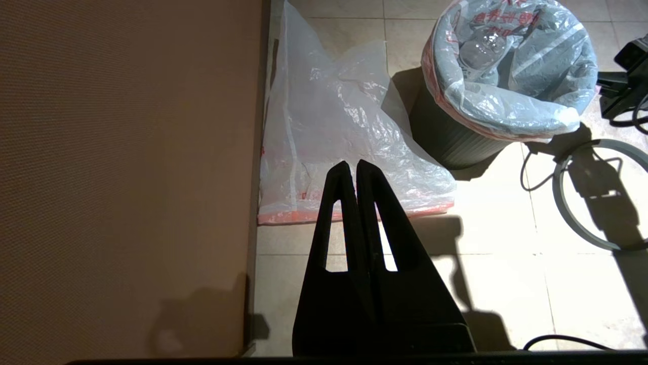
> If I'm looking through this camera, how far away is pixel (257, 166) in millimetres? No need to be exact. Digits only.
714
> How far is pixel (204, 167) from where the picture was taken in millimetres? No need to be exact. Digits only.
401
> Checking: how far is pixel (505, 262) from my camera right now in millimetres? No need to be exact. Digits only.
703
